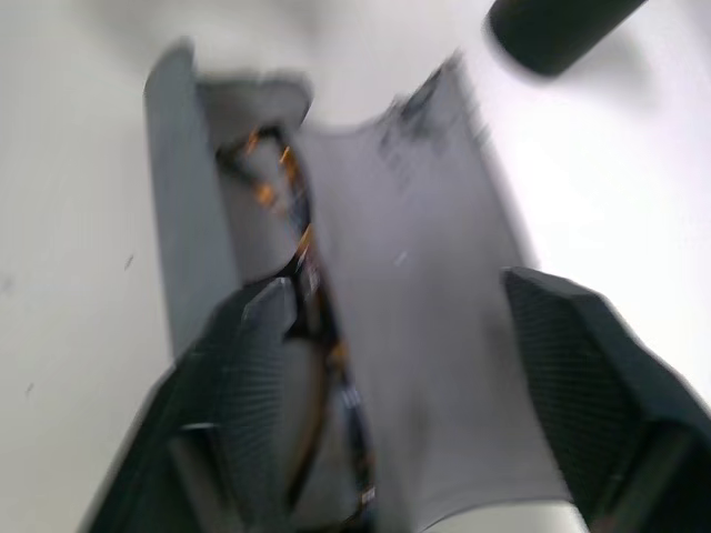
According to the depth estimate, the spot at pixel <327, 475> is 13.4 centimeters from the camera.
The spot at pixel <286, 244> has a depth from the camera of 16.2 centimeters.
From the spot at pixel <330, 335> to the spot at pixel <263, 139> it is 8.6 centimeters.
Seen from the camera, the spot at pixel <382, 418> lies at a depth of 14.1 centimeters.
